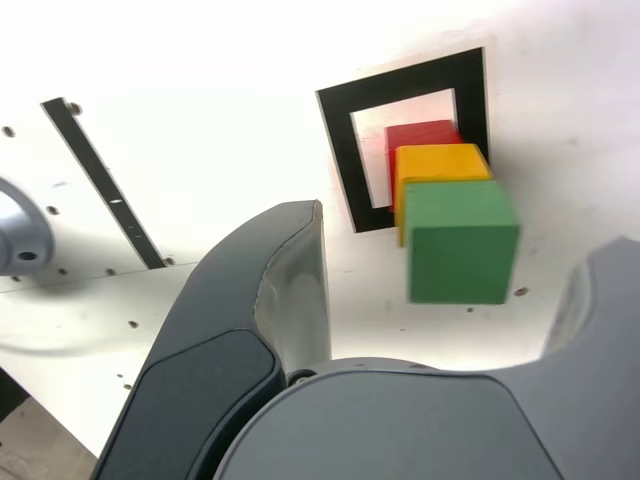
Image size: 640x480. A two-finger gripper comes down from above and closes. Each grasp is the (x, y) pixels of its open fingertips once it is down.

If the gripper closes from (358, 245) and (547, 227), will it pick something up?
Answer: Yes

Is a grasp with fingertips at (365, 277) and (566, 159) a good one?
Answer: Yes

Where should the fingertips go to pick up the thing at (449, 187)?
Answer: [[374, 228], [527, 217]]

